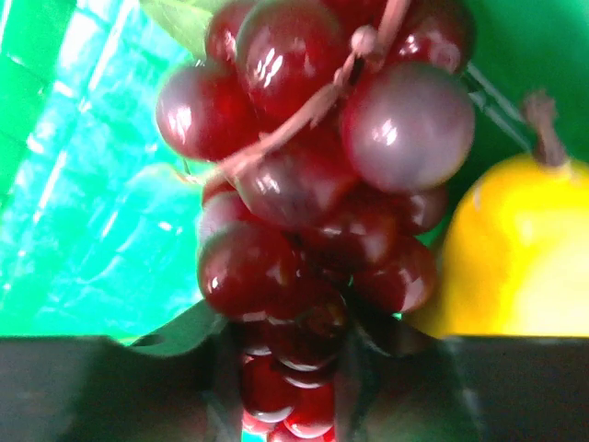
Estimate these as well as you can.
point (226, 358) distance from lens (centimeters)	9
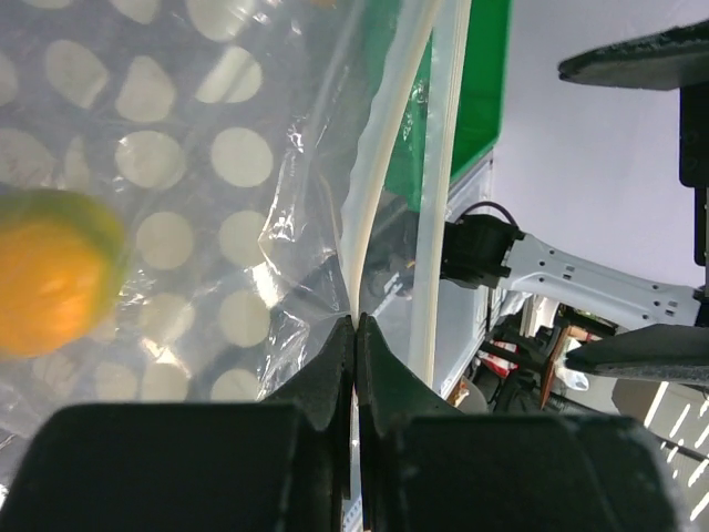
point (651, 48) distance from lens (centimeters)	12
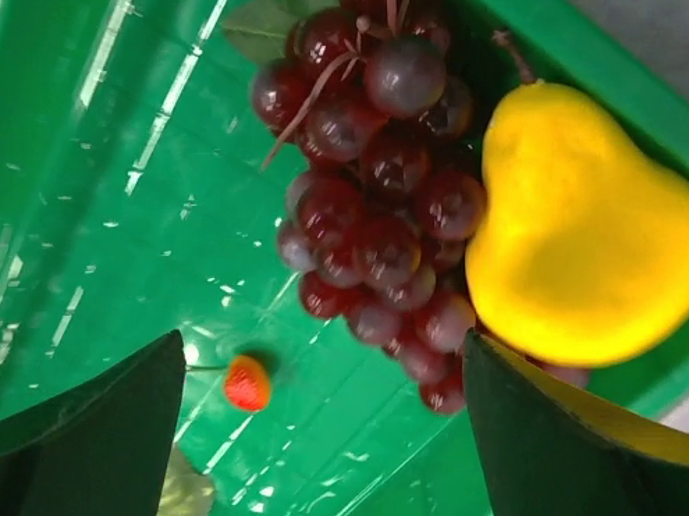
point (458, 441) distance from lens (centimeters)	26
